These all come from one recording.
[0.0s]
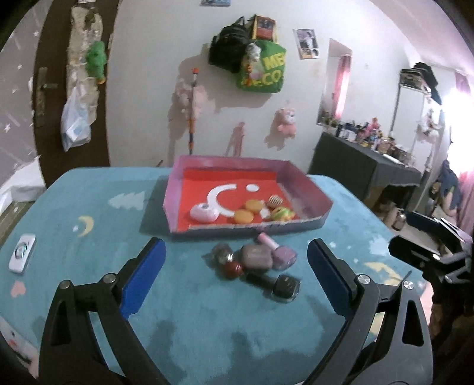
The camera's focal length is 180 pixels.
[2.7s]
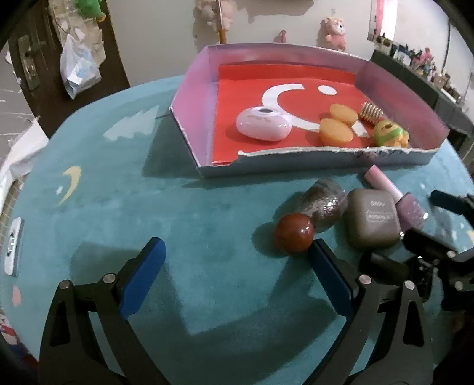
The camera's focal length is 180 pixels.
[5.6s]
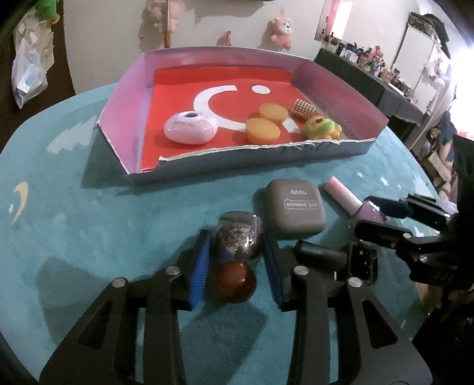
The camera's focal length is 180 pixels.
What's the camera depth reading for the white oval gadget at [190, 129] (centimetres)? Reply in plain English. Maybe 15.4cm.
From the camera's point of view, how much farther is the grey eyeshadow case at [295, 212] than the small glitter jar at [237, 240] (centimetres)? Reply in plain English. About 2.7cm further away.
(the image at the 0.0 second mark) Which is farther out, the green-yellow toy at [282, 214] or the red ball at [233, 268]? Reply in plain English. Farther: the green-yellow toy
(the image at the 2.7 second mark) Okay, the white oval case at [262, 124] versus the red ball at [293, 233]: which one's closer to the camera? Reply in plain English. I'd say the red ball.
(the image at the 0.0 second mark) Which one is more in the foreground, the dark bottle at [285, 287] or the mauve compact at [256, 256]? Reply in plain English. The dark bottle is closest.
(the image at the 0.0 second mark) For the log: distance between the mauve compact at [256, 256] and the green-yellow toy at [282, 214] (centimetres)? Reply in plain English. Around 10.7cm, point to point.
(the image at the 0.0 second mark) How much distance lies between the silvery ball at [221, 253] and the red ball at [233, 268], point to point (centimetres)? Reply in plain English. Straight line: 3.0cm.
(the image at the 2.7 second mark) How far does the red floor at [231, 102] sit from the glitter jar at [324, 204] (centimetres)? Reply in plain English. The distance is about 18.1cm.
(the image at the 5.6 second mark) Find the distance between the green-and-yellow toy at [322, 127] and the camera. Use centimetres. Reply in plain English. Looks like 17.9cm.
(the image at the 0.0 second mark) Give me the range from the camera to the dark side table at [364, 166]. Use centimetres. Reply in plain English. About 104.8cm.
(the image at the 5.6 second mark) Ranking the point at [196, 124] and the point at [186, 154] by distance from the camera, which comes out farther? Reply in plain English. That would be the point at [196, 124].
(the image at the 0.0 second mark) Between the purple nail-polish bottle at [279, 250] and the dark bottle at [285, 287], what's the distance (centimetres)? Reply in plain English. Just about 7.2cm.
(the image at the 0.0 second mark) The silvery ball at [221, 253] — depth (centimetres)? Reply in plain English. Roughly 25.4cm from the viewpoint.
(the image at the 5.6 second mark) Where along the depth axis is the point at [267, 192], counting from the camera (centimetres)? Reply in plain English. That's 14.5cm.
